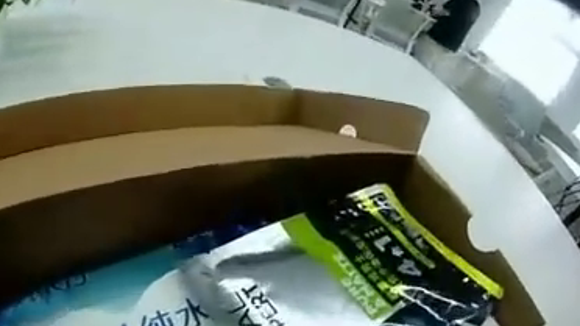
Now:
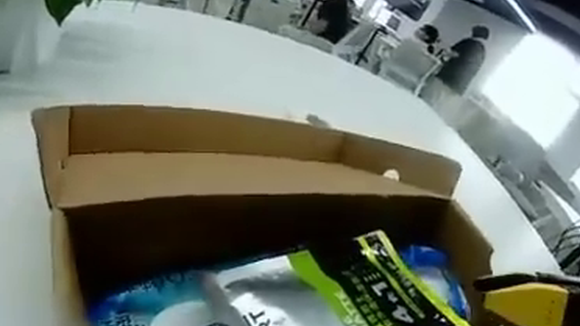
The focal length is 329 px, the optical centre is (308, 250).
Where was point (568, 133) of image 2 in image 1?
[569, 87]
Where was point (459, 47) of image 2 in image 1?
[450, 5]
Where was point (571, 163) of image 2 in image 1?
[573, 117]
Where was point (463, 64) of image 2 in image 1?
[458, 22]
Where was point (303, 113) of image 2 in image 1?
[260, 76]
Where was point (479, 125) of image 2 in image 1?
[476, 82]
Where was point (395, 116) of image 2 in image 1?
[375, 72]
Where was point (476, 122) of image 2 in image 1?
[473, 79]
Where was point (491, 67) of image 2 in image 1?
[487, 24]
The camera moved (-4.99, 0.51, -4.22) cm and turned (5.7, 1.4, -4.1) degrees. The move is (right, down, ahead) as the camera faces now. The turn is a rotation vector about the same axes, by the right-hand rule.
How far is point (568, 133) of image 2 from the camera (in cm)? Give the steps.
In image 1: (569, 87)
Lens distortion: too large to triangulate
Depth by eye ~ 305.8 cm
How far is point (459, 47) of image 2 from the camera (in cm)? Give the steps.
In image 1: (450, 5)
Lens distortion: too large to triangulate
Depth by eye ~ 254.7 cm
